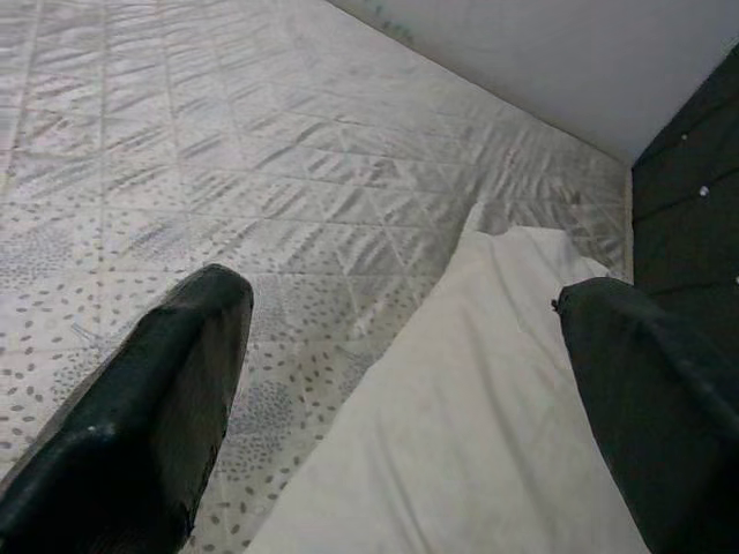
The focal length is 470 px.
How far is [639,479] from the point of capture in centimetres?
7.5

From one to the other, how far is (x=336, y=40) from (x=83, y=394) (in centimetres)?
120.7

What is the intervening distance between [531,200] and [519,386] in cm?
61.1

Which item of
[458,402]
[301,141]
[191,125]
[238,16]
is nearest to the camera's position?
[458,402]

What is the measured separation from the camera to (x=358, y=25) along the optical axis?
1236 mm

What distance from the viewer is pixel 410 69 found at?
1150mm

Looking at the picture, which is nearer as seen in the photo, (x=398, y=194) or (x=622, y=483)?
(x=622, y=483)

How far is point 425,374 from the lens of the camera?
40.6 centimetres

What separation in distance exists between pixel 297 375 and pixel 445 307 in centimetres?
17.6

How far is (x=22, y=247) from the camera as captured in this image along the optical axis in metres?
0.499

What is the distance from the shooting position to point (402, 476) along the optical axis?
1.098 ft

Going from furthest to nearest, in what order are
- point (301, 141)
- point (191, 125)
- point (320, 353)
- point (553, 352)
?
point (301, 141) → point (191, 125) → point (320, 353) → point (553, 352)

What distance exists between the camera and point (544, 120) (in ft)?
4.011

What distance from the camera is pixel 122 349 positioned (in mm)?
67

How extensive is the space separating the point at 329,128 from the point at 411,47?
0.572 metres

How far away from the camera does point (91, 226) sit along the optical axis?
545mm

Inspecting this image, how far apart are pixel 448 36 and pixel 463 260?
0.879 m

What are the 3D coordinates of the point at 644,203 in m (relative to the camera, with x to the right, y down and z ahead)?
(0.567, -0.141, 0.975)

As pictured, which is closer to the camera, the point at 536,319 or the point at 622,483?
the point at 622,483

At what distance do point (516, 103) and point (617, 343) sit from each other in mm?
1286

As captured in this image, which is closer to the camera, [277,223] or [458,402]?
[458,402]

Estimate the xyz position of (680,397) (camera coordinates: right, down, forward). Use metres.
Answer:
(0.043, 0.018, 0.066)

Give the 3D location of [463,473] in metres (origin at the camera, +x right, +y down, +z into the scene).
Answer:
(0.065, 0.144, 0.334)
